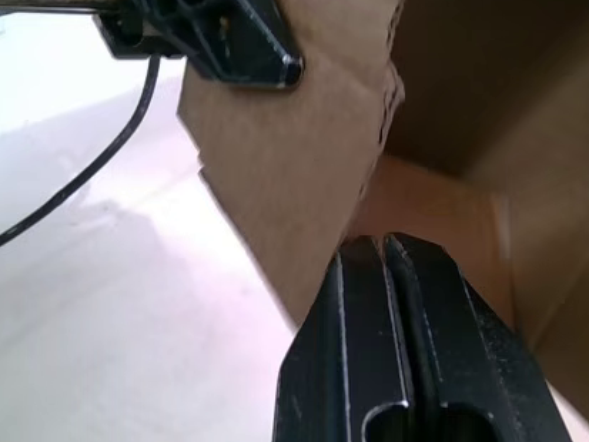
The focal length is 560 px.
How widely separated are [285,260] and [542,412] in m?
0.059

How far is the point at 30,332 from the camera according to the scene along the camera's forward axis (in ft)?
0.916

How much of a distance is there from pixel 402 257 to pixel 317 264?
0.078ft

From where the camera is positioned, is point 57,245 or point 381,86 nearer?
point 381,86

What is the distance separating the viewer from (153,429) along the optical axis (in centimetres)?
23.1

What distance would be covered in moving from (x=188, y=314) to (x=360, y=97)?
8.06 inches

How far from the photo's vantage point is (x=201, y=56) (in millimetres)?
125

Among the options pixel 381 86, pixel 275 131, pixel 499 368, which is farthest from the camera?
pixel 275 131

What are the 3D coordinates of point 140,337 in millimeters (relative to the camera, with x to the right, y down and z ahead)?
(-72, 55, 268)

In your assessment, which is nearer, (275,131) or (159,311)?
(275,131)

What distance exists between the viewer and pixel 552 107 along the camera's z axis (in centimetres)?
12.2

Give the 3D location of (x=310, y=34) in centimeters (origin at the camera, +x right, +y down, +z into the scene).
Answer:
(0.3, -3.3, 10.1)

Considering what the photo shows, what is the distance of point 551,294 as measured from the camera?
0.106 metres

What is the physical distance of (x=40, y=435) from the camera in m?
0.237

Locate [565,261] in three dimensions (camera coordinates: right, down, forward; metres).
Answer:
(0.053, 0.008, 0.107)

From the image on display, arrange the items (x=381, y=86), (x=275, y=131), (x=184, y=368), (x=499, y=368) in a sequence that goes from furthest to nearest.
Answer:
(x=184, y=368) > (x=275, y=131) > (x=381, y=86) > (x=499, y=368)

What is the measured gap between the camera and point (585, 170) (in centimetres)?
11.0

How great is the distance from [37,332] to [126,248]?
0.061 m

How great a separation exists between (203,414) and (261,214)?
145 millimetres

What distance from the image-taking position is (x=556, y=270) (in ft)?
0.352

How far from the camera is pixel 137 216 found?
1.082 feet

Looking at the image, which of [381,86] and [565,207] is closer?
[381,86]
